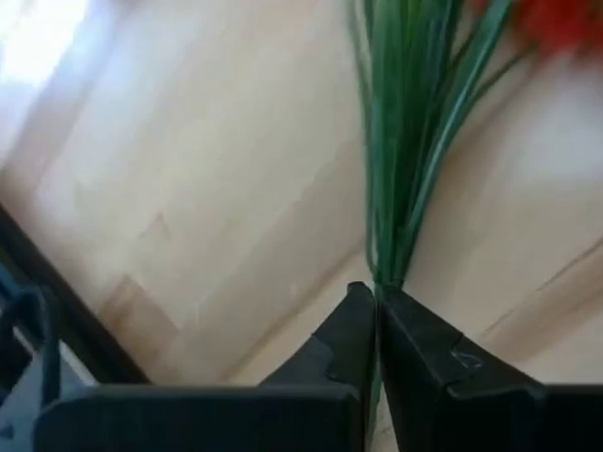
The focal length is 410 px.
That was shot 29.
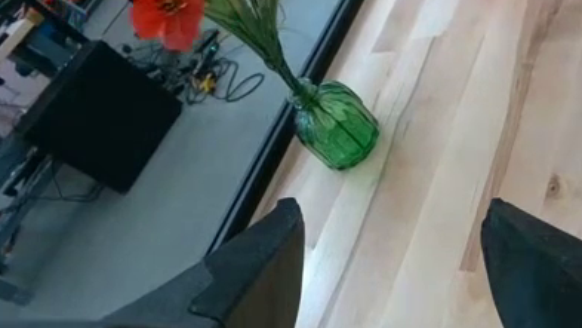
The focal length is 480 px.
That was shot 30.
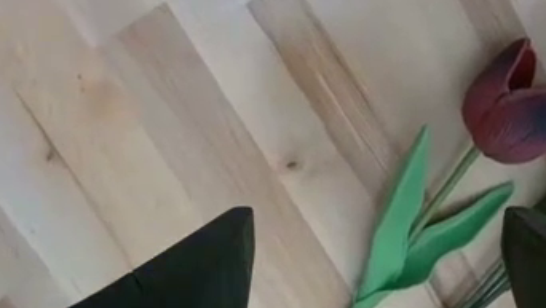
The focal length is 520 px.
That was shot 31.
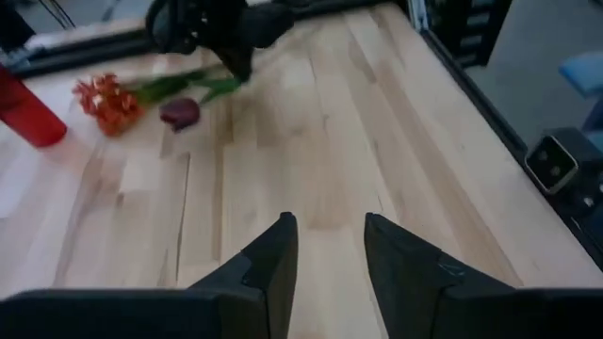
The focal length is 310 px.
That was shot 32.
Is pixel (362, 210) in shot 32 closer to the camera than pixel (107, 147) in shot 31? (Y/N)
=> N
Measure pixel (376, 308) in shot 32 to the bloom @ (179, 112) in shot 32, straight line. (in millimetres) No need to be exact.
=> 345
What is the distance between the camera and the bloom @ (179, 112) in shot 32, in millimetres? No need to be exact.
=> 418
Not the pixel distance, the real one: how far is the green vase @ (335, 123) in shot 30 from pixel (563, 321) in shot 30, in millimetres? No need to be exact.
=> 344
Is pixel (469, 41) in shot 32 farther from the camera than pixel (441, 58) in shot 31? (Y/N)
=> Y
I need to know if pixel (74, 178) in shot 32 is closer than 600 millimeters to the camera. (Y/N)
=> Y
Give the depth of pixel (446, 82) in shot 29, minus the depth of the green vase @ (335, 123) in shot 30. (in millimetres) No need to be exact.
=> -273
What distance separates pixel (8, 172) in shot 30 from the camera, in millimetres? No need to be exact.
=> 2725
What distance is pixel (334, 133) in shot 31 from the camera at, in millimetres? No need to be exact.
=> 242
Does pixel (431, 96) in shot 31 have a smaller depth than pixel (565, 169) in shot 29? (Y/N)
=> N
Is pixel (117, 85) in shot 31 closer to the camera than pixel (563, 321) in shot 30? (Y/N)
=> N
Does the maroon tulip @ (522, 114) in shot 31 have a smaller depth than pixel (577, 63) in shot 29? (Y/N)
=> N
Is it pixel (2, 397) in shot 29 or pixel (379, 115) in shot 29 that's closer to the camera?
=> pixel (379, 115) in shot 29
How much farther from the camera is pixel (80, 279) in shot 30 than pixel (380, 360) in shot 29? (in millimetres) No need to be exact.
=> 2423
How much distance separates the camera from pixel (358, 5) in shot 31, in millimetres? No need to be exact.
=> 224
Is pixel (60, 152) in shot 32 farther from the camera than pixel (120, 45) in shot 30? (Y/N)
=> N
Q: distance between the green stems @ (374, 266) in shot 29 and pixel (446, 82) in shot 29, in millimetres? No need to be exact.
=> 69
